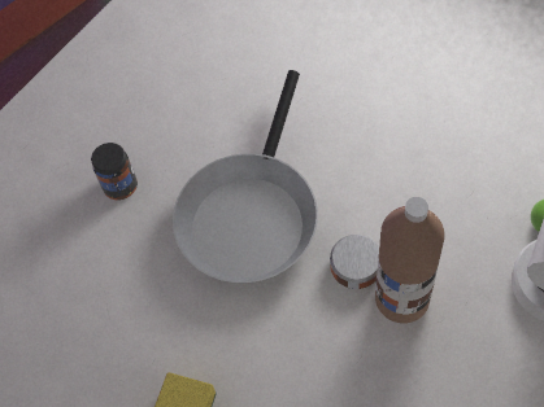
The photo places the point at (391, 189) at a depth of five feet.
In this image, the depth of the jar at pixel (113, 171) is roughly five feet.
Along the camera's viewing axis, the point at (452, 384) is five feet out.
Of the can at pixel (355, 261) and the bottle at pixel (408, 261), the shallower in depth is the bottle.
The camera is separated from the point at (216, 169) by five feet.
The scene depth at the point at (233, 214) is five feet.
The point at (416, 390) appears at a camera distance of five feet.
